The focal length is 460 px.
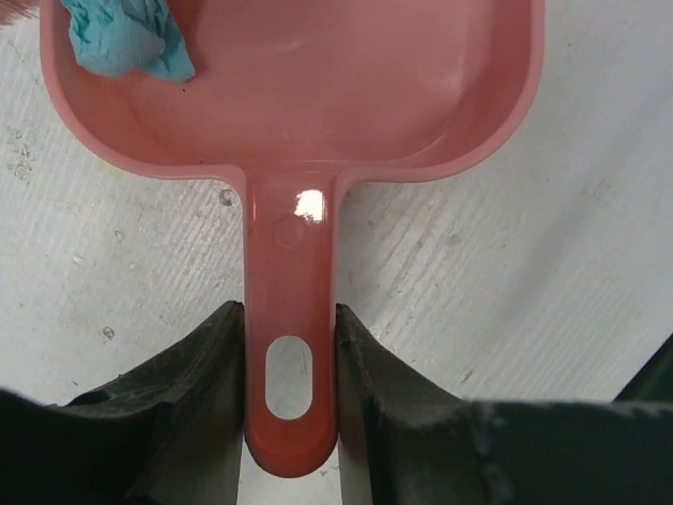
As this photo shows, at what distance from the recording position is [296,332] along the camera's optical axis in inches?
5.03

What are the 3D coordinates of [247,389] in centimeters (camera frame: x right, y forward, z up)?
(-2.4, 12.3, -3.7)

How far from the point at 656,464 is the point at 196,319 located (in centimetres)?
17.4

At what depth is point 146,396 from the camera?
0.071 metres

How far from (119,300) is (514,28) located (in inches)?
6.76

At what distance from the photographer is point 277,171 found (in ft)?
0.403

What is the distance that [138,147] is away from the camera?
14.1cm

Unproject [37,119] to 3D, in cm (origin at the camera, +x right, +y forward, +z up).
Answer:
(-11.2, 16.6, 5.0)

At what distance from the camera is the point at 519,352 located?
0.623ft

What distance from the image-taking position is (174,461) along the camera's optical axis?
7.2cm

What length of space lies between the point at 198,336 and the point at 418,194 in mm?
100

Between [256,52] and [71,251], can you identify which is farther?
[71,251]

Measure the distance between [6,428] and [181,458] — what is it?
0.044 meters

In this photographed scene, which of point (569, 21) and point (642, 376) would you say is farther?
point (642, 376)

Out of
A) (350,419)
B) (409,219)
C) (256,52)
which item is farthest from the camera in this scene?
(409,219)

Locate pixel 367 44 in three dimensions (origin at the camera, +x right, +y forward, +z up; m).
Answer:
(0.010, 0.157, 0.070)

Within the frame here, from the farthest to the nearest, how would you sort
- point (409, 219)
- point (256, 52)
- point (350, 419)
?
point (409, 219) > point (256, 52) > point (350, 419)

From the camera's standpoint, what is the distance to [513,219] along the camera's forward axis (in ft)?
0.578

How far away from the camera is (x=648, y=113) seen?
0.167 m

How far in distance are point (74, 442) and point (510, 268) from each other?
0.166 metres

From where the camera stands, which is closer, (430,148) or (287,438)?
(287,438)

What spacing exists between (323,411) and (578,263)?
0.117 metres

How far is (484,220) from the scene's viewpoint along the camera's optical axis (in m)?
0.176
